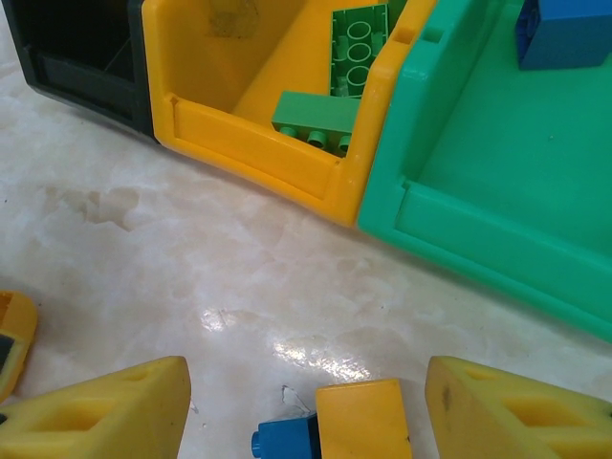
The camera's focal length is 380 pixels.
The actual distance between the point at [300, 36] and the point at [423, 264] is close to 16.7cm.
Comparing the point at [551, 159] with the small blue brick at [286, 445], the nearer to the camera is the small blue brick at [286, 445].
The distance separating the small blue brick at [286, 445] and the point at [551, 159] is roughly 17.6cm.
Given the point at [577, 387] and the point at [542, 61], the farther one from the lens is the point at [542, 61].
